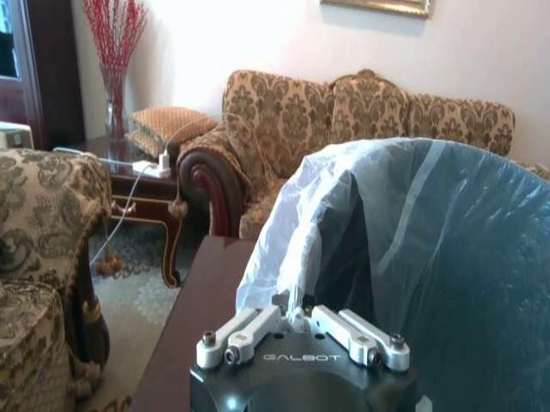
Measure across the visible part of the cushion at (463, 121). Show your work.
True size ≈ 73.4 cm
Edge pixels: (409, 111), (513, 132)
Size in the image = √((513 - 409)² + (132 - 111)²) = 106 px
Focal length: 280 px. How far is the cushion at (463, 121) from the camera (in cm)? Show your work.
Distance from the camera = focal length × true size / size in the image = 280 × 73.4 / 106 = 193.9 cm
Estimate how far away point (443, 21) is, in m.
2.086
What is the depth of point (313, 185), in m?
0.252
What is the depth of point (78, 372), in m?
0.956
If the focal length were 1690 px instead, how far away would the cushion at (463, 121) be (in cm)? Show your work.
Distance from the camera = focal length × true size / size in the image = 1690 × 73.4 / 106 = 1170.2 cm
